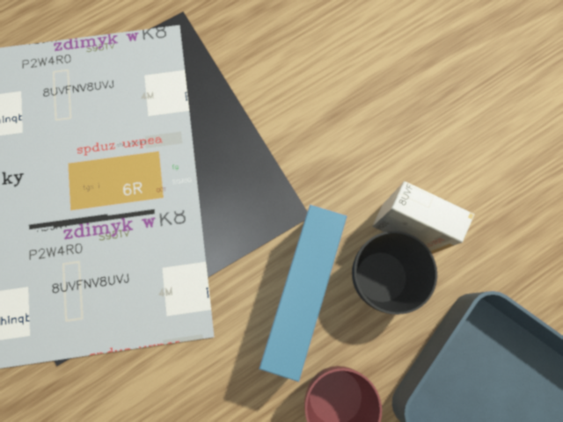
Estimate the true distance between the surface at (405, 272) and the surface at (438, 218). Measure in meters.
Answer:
0.083
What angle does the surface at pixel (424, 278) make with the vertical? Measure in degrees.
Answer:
7
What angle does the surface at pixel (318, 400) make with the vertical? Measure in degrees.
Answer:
90
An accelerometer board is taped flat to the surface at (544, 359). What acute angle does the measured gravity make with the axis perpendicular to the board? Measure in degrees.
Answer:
0
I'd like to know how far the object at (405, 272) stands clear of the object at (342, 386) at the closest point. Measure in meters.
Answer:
0.047
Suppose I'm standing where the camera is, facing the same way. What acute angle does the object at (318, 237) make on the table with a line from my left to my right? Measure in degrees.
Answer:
73
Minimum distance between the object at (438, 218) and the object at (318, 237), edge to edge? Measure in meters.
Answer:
0.031
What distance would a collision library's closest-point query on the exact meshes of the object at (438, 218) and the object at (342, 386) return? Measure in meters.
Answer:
0.117
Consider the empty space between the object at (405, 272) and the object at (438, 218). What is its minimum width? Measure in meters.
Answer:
0.006
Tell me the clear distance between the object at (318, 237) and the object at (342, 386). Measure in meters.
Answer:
0.010
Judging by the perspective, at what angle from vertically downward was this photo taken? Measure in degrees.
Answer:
12
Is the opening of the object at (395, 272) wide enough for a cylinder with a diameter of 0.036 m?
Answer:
Yes
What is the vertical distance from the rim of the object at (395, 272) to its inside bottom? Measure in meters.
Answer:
0.054
